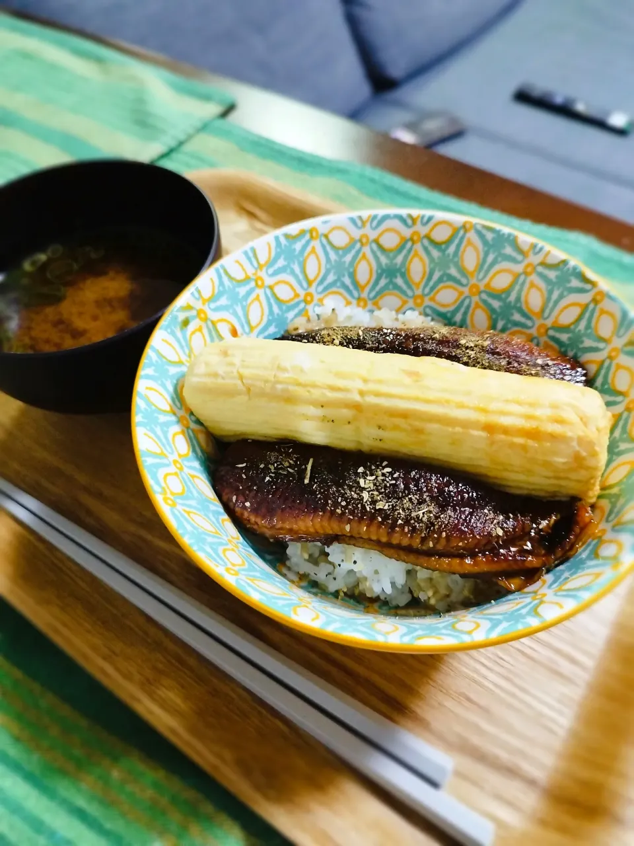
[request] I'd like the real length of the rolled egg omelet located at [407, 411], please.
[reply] 0.138m
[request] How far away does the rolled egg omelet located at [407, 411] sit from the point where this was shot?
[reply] 0.281m
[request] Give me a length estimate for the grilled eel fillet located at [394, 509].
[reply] 0.118m
